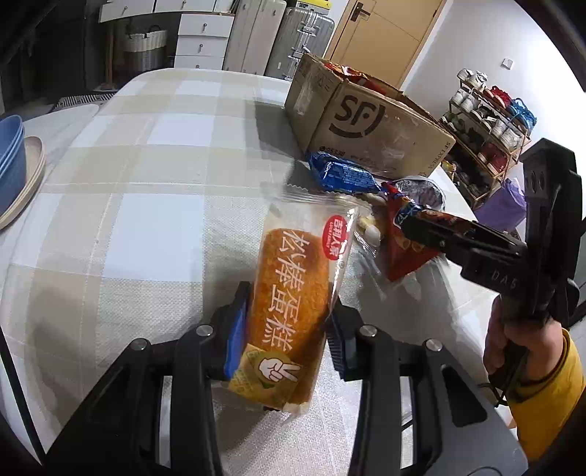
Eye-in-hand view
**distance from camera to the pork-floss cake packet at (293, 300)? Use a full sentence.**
As far as I can tell, the pork-floss cake packet at (293, 300) is 94 millimetres from the camera.

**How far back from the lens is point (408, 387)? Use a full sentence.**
In this image, the depth of point (408, 387) is roughly 124 millimetres.

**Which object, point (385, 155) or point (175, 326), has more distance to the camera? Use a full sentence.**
Out of point (385, 155) and point (175, 326), the one further from the camera is point (385, 155).

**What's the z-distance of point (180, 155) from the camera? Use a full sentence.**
As far as I can tell, point (180, 155) is 198 millimetres from the camera.

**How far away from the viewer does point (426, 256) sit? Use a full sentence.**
Point (426, 256) appears at a camera distance of 160 millimetres.

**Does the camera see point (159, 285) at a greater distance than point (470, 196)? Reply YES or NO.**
NO

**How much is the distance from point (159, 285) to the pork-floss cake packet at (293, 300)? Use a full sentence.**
In the real scene, point (159, 285) and the pork-floss cake packet at (293, 300) are separated by 90 millimetres, point to point.

